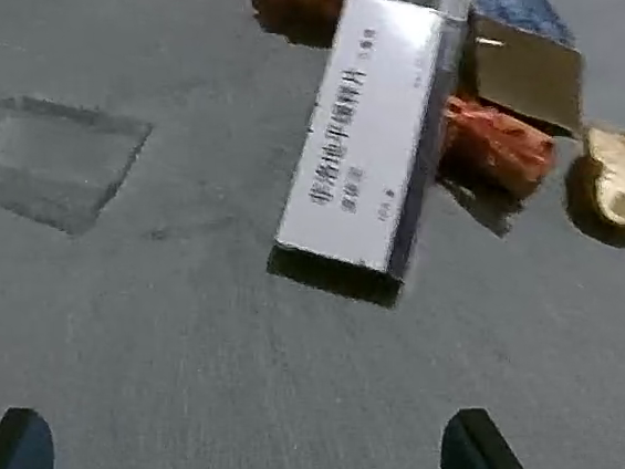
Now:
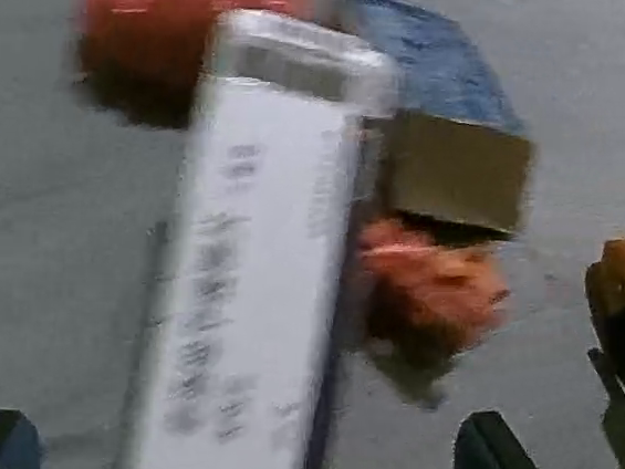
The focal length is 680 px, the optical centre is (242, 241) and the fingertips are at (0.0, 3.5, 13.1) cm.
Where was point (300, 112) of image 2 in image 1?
[403, 11]
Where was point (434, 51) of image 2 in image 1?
out of view
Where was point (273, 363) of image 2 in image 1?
[382, 164]
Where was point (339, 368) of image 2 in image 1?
[427, 172]
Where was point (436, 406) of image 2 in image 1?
[504, 233]
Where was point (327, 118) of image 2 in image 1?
[422, 17]
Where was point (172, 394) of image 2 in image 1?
[312, 176]
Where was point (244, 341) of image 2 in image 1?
[363, 147]
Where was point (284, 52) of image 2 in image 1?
out of view
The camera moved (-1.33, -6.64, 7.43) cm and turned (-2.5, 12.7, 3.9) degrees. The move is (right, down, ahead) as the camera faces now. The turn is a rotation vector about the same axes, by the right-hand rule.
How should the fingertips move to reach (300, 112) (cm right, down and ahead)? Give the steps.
Same point in image 1: (403, 11)
Lens distortion: too large to triangulate
Depth ≈ 16.7 cm
Right of the camera = (x − centre x) × depth / focal length = (300 − 242) × 16.7 / 680 = 1.4 cm
Down from the camera = (y − centre y) × depth / focal length = (112 − 241) × 16.7 / 680 = -3.2 cm
From the fingertips = (right, down, depth) − fingertips = (1.4, -3.2, 16.7) − (0.0, 3.5, 13.1) = (1.4, -6.7, 3.6) cm
Between the fingers? no
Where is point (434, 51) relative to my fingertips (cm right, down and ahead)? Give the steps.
Same point in image 1: out of view, so can't triangulate
Depth ≈ 20.8 cm
Right of the camera ≈ 6.2 cm
Down from the camera ≈ -6.2 cm
From the fingertips = (right, down, depth) − fingertips = (6.2, -6.2, 20.8) − (0.0, 3.5, 13.1) = (6.2, -9.7, 7.7) cm
Between the fingers? no
